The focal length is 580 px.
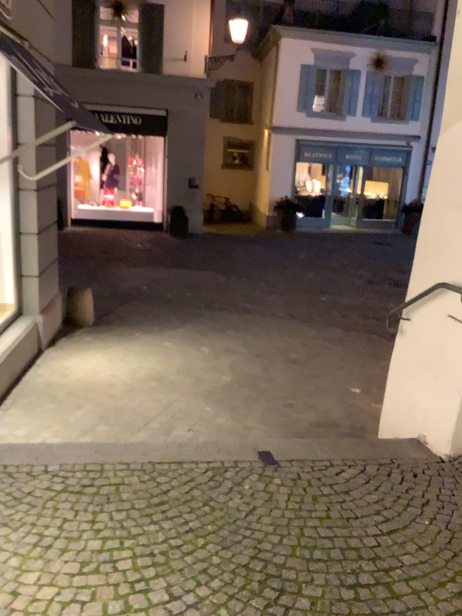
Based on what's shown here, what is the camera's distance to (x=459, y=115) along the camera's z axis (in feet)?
10.7

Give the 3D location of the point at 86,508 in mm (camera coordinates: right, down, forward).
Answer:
(-593, 821, 2410)

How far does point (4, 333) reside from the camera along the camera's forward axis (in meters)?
4.84

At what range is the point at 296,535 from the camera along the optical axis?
2285 millimetres

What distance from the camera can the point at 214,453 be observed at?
9.82 ft

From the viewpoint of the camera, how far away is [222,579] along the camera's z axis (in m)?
1.99

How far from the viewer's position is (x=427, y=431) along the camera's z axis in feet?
10.6

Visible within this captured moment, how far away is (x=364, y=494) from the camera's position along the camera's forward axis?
264cm

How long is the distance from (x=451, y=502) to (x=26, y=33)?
14.7 feet

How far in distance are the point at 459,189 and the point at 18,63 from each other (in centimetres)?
253

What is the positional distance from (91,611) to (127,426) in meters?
2.34

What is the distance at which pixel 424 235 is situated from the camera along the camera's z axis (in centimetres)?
339

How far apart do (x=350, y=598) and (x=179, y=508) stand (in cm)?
81

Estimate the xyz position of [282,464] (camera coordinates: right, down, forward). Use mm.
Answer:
(258, 778, 2914)

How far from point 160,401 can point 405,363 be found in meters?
1.94

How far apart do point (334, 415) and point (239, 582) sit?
8.76 feet

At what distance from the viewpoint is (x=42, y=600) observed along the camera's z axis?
186 centimetres

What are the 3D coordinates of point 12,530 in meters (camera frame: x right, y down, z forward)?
(-0.82, 0.84, 2.22)
